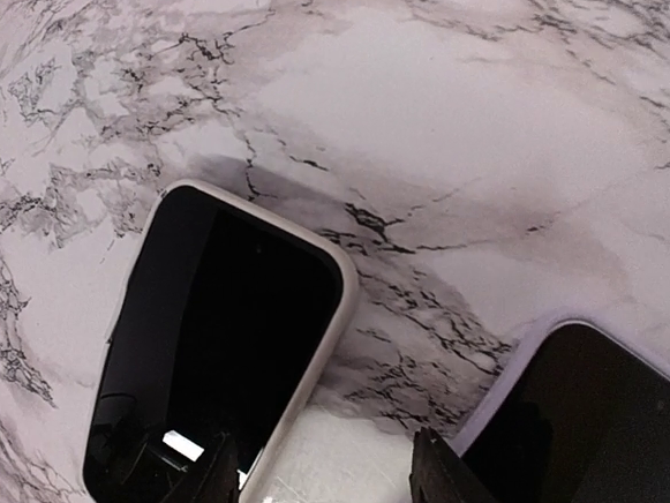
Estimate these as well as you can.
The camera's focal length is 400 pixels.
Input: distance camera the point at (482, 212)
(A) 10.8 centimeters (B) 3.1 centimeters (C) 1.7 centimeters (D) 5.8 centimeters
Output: A
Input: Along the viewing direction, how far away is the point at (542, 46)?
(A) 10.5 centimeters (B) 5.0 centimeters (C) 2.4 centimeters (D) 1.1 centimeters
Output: A
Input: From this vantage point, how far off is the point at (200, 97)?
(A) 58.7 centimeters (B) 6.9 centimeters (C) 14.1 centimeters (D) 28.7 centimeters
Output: C
